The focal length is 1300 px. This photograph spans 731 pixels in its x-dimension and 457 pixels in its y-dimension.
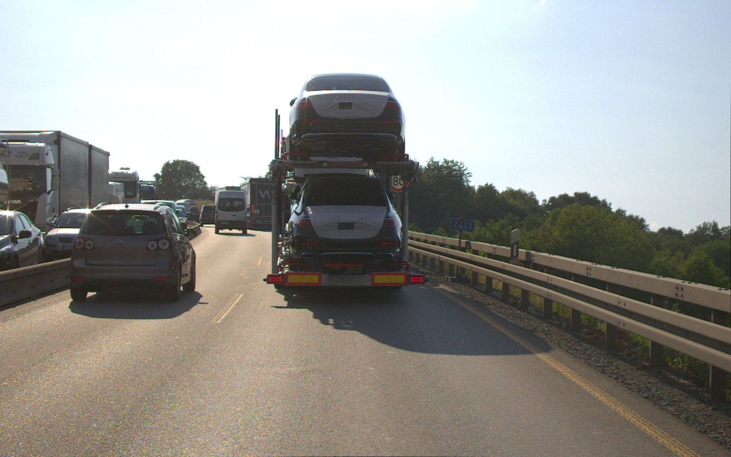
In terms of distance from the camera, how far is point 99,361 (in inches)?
504

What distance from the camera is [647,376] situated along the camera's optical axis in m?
12.2

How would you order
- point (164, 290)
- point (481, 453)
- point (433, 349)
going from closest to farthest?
point (481, 453), point (433, 349), point (164, 290)

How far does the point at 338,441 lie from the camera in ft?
28.4

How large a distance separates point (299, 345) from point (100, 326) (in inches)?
128

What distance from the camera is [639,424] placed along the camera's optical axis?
9416 mm

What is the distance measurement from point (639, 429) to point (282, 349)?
18.7ft

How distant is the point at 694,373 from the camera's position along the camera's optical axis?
12124mm

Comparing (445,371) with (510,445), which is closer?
(510,445)

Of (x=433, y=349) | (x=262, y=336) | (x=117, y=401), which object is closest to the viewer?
(x=117, y=401)

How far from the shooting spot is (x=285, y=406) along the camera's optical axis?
10.1 meters

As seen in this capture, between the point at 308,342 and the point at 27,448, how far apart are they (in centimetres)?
683

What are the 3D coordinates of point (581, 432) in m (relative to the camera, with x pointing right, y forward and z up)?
(1.52, 9.07, -1.44)

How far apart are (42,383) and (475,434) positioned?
4.24 metres

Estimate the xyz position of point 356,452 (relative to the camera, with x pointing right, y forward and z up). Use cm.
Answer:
(-4, 830, -144)

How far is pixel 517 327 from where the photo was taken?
1690cm

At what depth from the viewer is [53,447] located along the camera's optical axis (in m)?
8.26

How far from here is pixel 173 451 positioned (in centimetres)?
826

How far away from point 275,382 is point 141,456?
11.1 feet

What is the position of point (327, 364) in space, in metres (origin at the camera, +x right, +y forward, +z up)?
(-0.35, 13.00, -1.40)

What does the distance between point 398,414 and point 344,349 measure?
4.43 metres

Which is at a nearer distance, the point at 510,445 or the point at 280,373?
the point at 510,445

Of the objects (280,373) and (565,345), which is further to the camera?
(565,345)
